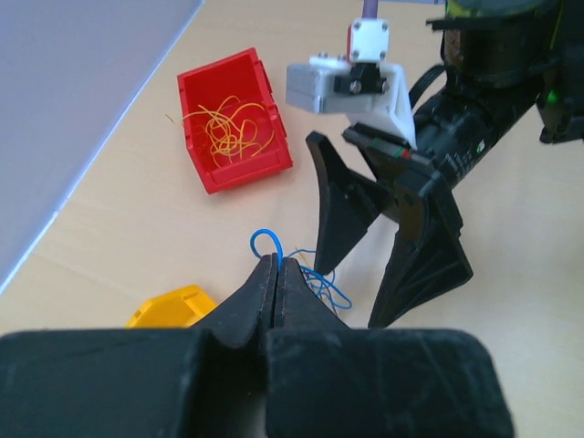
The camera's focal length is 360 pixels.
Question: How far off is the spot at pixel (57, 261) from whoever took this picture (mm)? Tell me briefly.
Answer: Close to 509 mm.

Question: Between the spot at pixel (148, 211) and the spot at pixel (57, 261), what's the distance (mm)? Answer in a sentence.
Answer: It's about 148 mm.

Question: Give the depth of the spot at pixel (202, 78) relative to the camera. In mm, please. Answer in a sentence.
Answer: It's about 511 mm away.

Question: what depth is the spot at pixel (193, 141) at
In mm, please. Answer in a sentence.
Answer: That's 455 mm.

